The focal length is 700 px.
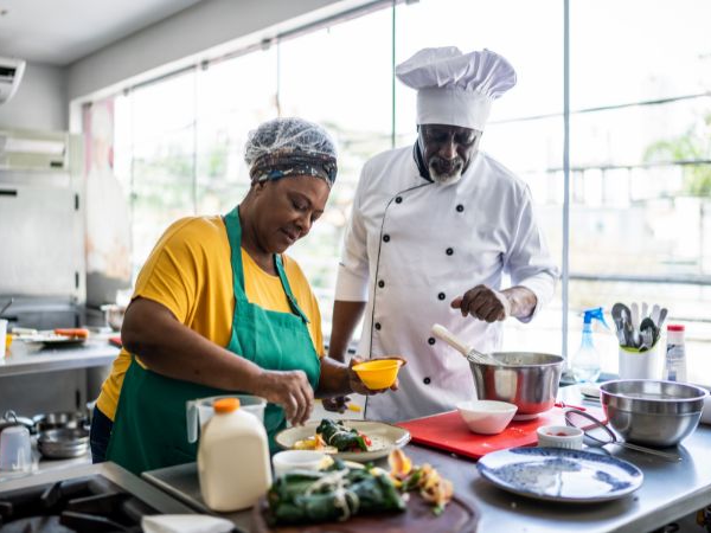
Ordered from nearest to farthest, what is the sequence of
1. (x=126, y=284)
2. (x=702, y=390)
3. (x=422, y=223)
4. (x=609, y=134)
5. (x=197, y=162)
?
(x=702, y=390)
(x=422, y=223)
(x=609, y=134)
(x=197, y=162)
(x=126, y=284)

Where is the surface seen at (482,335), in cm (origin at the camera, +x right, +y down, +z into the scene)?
(42, 23, 226)

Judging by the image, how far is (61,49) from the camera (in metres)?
6.07

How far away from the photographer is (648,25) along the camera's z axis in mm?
2931

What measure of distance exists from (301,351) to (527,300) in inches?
30.2

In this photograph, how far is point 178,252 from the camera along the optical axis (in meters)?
1.55

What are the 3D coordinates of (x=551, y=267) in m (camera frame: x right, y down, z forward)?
(0.64, 0.00, 2.28)

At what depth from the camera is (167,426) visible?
158 cm

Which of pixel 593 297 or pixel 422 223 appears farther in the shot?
pixel 593 297

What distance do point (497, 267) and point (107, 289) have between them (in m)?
5.06

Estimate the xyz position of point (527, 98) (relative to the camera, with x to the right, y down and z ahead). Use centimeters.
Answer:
(79, -77, 319)

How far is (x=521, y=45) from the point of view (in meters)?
3.23

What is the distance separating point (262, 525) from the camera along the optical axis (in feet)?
3.40

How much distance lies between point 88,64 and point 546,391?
229 inches

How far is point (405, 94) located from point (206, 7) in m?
1.87

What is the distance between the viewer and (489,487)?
52.9 inches

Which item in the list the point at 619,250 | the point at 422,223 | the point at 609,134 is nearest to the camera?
the point at 422,223

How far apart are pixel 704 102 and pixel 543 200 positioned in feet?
3.10

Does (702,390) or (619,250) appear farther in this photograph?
(619,250)

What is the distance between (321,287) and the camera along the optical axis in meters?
5.27

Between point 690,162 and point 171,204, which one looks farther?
point 171,204

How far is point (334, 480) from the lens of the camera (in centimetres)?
110

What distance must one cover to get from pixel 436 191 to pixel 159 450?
3.97ft
